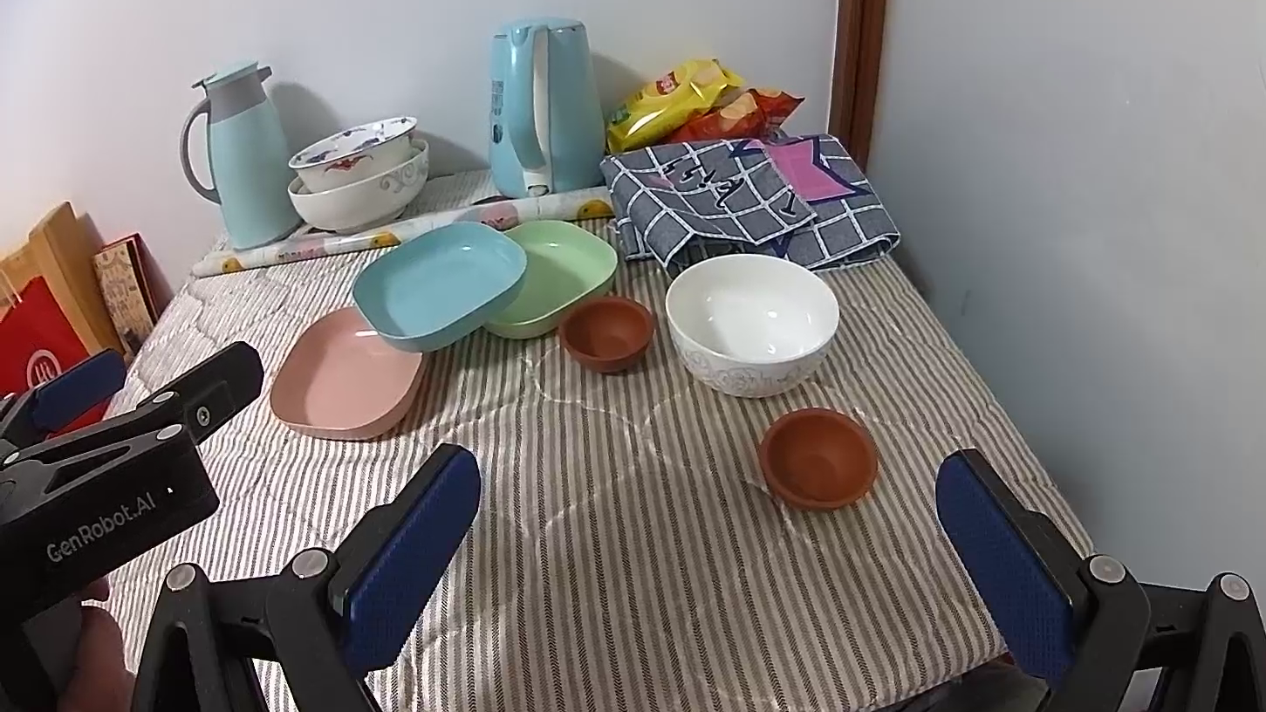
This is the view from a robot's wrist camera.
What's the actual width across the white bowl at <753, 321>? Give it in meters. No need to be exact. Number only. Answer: 0.12
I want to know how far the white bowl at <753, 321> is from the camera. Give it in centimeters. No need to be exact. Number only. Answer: 42
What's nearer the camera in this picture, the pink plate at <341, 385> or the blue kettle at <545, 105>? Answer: pink plate
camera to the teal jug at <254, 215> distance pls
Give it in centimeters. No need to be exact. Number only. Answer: 51
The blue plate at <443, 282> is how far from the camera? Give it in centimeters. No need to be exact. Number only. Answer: 43
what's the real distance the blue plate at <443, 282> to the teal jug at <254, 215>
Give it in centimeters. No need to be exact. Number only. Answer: 39
